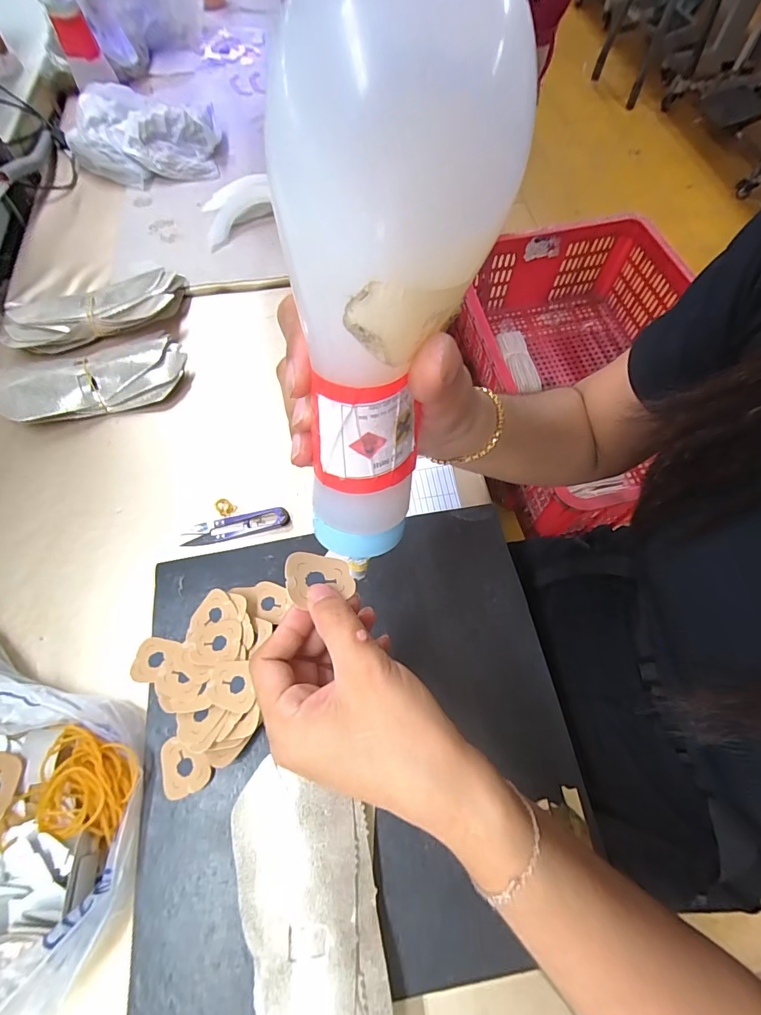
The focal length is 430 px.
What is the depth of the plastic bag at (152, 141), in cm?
61.7
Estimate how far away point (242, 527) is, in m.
0.400
